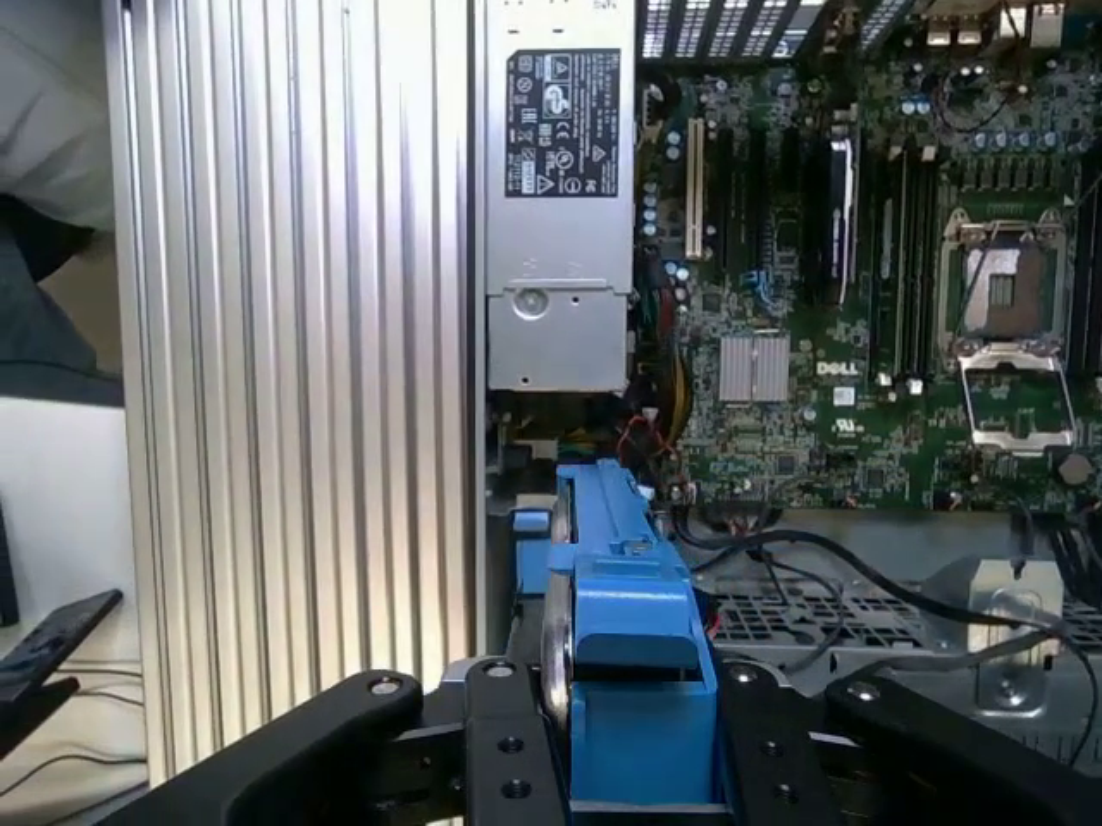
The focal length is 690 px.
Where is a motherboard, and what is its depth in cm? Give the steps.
Location: (873, 250)
Edges: (869, 64), (869, 506)
Size in the image = 506 - 64 = 442 px
Real size ≈ 28.7 cm
Distance = focal length * real size / size in the image = 690 * 28.7 / 442 = 44.8 cm
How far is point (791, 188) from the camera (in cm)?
44.0
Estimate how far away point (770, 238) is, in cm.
44.5
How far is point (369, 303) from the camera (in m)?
0.491
